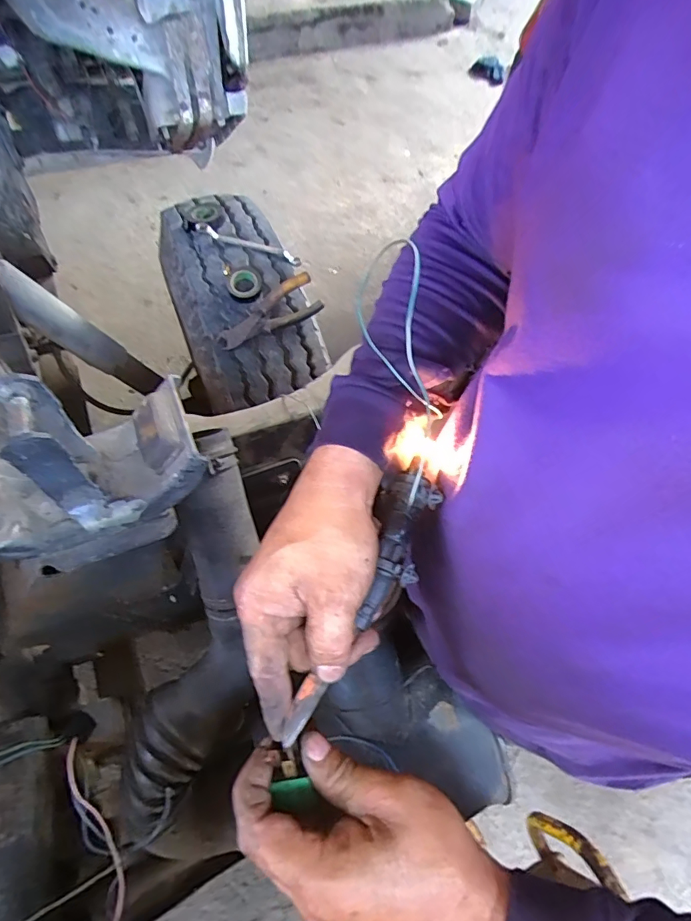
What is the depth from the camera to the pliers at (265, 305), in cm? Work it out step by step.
Edge pixels: (224, 348), (319, 300)
Real size across the view ~ 15.3 cm
Size in the image = sqrt((319 - 224)**2 + (348 - 300)**2) = 106 px
Focal length ~ 480 px
Distance = focal length * real size / size in the image = 480 * 15.3 / 106 = 69.3 cm
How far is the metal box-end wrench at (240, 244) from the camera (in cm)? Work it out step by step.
Edge pixels: (194, 227), (301, 262)
Real size across the view ~ 17.4 cm
Size in the image = sqrt((301 - 194)**2 + (262 - 227)**2) = 113 px
Distance = focal length * real size / size in the image = 480 * 17.4 / 113 = 73.9 cm
